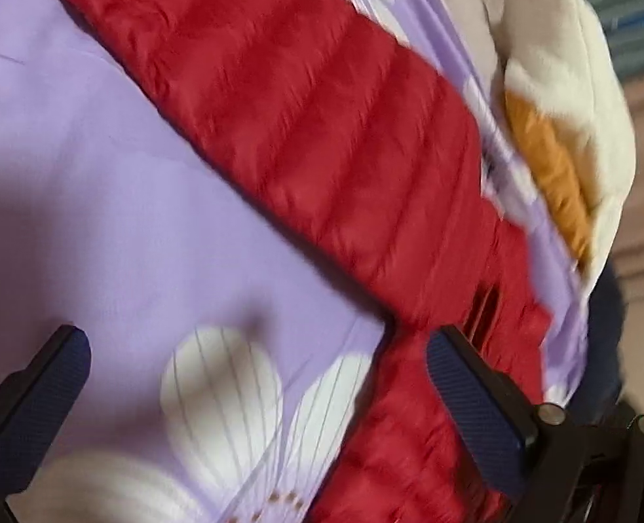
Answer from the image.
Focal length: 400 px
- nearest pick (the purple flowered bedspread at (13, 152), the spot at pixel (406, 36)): the purple flowered bedspread at (13, 152)
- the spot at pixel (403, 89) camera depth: 22.3 centimetres
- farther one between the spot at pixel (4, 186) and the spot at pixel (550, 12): the spot at pixel (550, 12)
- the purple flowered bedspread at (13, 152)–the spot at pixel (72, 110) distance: 3.0 centimetres
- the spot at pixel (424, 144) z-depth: 22.4 centimetres
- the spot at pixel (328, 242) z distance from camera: 18.9 centimetres
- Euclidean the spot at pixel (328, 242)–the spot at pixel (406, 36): 33.0 centimetres
